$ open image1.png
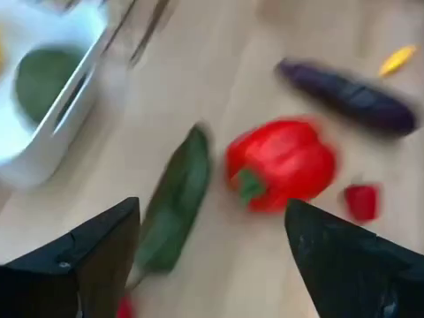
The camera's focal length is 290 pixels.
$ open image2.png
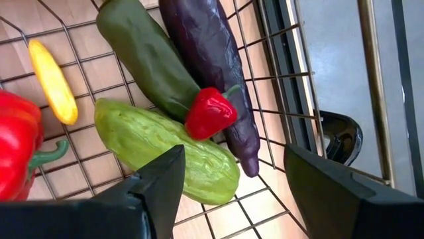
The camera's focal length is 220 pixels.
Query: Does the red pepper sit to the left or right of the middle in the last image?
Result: Left.
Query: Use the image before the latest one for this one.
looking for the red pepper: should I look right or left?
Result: Right.
